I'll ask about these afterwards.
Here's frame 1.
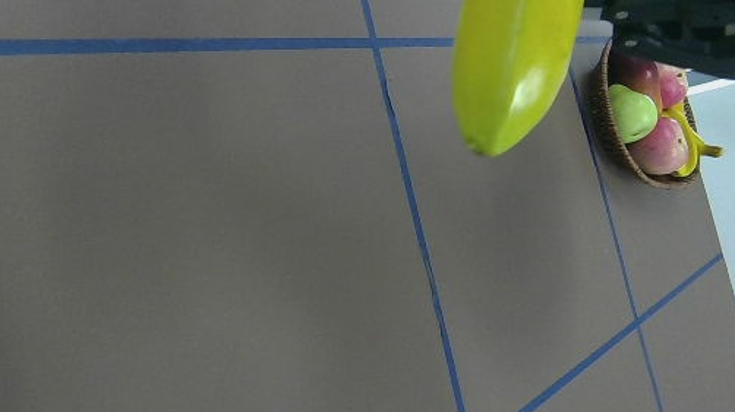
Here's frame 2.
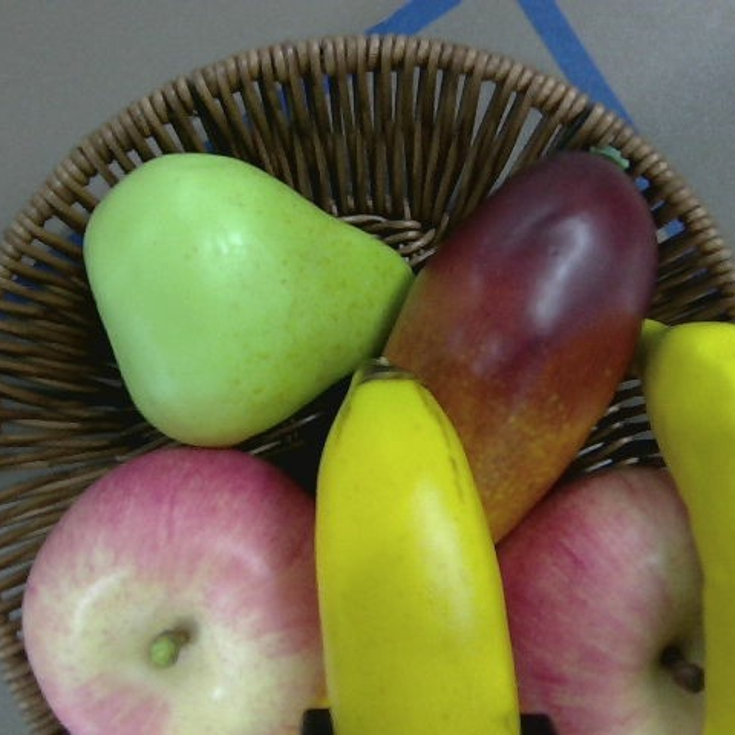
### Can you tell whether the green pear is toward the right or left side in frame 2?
Left.

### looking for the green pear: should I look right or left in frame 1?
Right.

